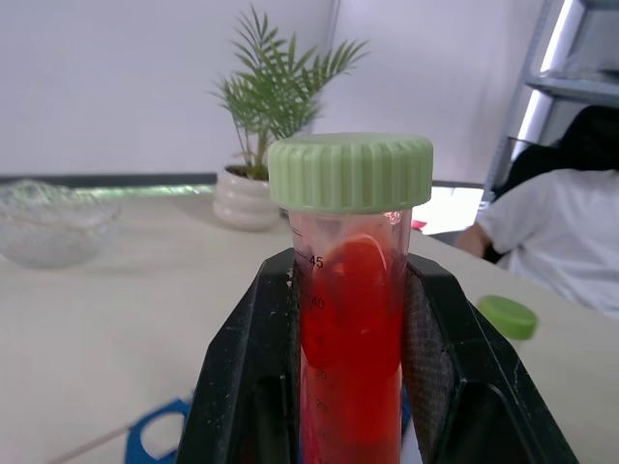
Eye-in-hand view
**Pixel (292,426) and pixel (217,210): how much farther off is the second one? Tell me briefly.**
Approximately 491mm.

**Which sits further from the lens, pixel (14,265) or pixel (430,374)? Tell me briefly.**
Pixel (14,265) is deeper.

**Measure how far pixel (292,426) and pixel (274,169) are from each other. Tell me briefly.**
About 46mm.

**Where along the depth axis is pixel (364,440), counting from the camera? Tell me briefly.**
The camera is 86mm from pixel (364,440).

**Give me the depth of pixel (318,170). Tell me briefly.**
I'd say 69mm.

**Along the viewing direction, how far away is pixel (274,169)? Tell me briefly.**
The camera is 75mm from pixel (274,169).

